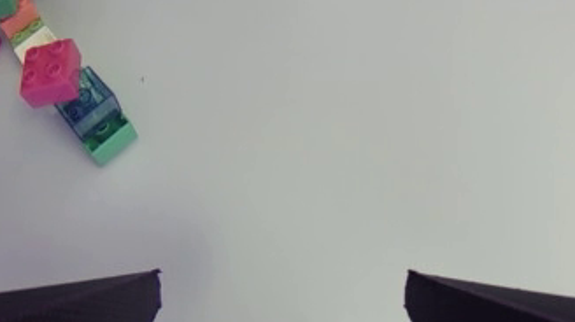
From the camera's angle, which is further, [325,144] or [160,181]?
[325,144]

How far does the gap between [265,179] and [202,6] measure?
0.514ft

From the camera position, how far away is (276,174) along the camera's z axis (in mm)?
245

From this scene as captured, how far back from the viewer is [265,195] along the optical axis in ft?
0.79

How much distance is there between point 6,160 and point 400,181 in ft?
0.89

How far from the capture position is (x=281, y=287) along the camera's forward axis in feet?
0.71

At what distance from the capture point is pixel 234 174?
0.798ft

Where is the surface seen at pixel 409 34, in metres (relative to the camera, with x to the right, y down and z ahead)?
(0.100, -0.105, 0.307)

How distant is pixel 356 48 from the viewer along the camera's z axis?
294 millimetres

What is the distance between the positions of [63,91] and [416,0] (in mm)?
293

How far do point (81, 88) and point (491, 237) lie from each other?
27.6 cm

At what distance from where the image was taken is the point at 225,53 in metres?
0.28

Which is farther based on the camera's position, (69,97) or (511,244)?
(511,244)

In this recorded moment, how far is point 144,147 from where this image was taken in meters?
0.24

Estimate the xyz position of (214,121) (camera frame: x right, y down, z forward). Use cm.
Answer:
(-4.7, -2.6, 25.7)

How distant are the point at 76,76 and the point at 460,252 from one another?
0.840 feet

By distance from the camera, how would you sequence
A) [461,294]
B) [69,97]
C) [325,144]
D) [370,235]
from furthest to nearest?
1. [325,144]
2. [370,235]
3. [69,97]
4. [461,294]

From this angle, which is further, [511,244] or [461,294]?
[511,244]

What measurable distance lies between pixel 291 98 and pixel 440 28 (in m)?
0.16

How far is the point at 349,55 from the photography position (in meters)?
0.29

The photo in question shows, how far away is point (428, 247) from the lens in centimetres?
23.5

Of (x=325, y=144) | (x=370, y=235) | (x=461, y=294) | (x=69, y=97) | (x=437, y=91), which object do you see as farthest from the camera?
(x=437, y=91)

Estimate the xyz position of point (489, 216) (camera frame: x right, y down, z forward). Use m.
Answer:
(0.139, 0.037, 0.248)
